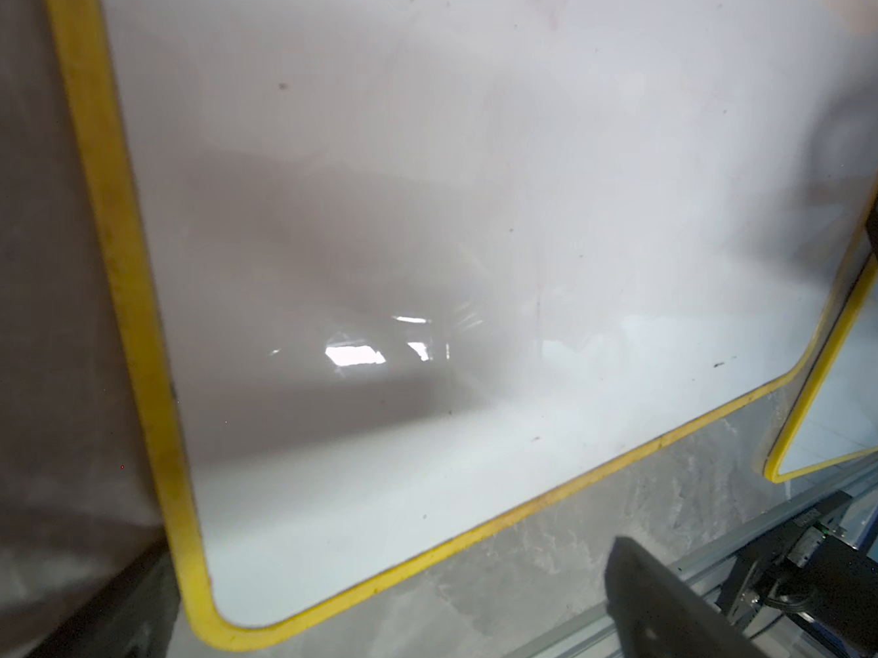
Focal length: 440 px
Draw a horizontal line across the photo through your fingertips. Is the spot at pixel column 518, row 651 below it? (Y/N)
Y.

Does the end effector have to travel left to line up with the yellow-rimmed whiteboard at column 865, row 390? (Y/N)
N

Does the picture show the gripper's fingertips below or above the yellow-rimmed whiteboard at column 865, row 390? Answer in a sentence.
The gripper's fingertips appear below the yellow-rimmed whiteboard at column 865, row 390 in the picture.

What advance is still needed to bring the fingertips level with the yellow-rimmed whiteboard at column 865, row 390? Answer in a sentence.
That'd be 0.182 meters.

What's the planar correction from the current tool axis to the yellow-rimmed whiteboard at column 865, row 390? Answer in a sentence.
Go 0.320 meters right and 0.090 meters down.

